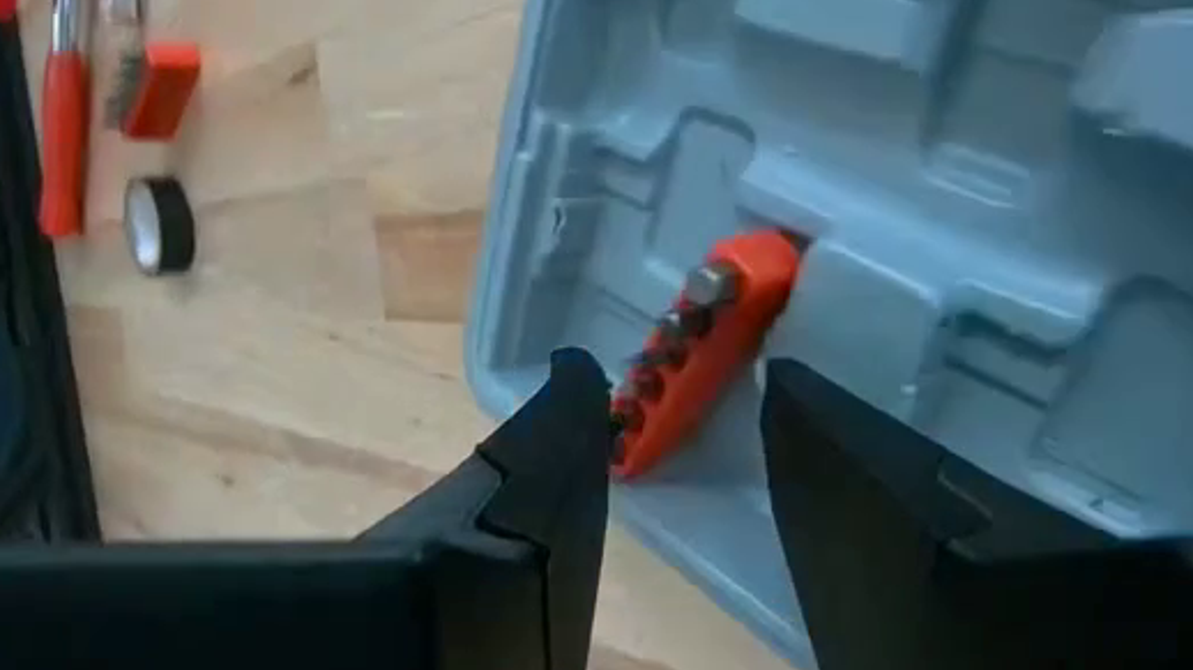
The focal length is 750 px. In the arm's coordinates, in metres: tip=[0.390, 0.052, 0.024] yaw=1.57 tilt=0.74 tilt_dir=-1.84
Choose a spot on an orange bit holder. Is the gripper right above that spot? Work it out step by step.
Orange bit holder: pixel (694, 344)
Going straight down, the gripper lands at: (806, 342)
Gap right in the image ≈ -0.011 m
Gap up in the image ≈ 0.001 m
Image right, in the arm's axes = (cos(yaw), sin(yaw)) = (cos(1.57), sin(1.57)) = (0.001, 1.000)
Image up, in the arm's axes = (-sin(yaw), cos(yaw)) = (-1.000, 0.001)
Move = gap right × image right + gap up × image up = -0.011 × (0.001, 1.000) + 0.001 × (-1.000, 0.001) = (-0.001, -0.011) m
New position = tip + move = (0.390, 0.052) + (-0.001, -0.011) = (0.389, 0.041) m
Distance to move = √((-0.001)² + (-0.011)²) = 0.011 m
Lined up (within 0.02 m)? 0.011 < 0.02, so yes
